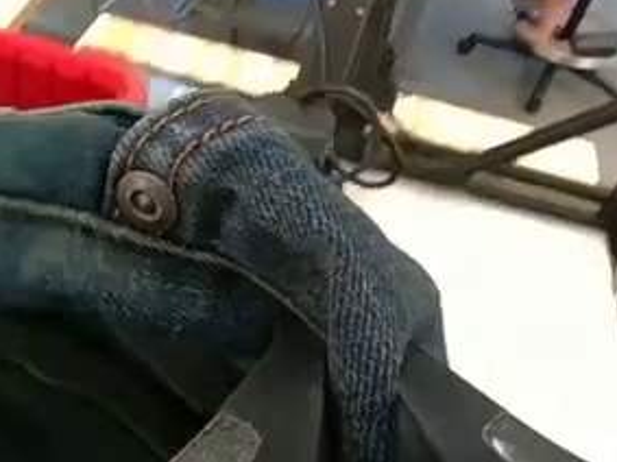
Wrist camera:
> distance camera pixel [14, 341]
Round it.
Approximately 0.12 metres
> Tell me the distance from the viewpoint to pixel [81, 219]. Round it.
Approximately 0.10 metres
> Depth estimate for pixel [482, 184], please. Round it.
Approximately 0.92 metres
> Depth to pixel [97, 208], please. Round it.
Approximately 0.10 metres
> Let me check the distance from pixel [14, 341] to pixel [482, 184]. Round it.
Approximately 0.85 metres
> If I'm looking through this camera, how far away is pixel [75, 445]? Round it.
Approximately 0.13 metres
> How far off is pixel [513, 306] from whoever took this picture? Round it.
Approximately 0.80 metres
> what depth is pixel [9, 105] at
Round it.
Approximately 0.61 metres
